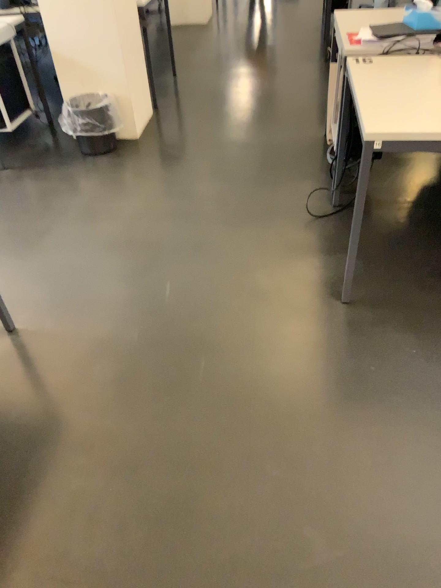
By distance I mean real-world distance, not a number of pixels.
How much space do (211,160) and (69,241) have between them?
109cm

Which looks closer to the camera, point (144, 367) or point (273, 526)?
point (273, 526)

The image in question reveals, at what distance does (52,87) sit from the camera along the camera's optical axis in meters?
3.64

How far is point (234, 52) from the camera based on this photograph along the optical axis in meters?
4.85

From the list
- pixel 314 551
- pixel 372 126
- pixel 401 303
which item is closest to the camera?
pixel 314 551

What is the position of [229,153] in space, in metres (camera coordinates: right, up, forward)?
(0.07, 0.86, 3.17)

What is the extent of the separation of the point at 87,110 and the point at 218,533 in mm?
2712

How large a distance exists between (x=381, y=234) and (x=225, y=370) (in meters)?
1.11

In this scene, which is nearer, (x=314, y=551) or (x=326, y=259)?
(x=314, y=551)

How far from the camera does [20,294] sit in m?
2.21

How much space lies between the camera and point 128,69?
124 inches

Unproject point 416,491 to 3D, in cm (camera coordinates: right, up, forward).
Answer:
(56, -58, 141)

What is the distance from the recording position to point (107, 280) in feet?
7.40

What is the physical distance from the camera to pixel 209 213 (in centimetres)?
263

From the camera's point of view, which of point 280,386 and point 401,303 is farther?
point 401,303

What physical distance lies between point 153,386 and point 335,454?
67cm

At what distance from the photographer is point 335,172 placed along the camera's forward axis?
2572 millimetres

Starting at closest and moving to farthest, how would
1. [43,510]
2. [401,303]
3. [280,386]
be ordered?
[43,510] → [280,386] → [401,303]

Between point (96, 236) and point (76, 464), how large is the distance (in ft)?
4.25

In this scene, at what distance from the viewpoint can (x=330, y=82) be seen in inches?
94.7

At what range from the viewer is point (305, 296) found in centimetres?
208

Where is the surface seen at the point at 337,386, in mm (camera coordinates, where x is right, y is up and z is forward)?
(411, -342, 1715)

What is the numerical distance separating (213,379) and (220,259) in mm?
714
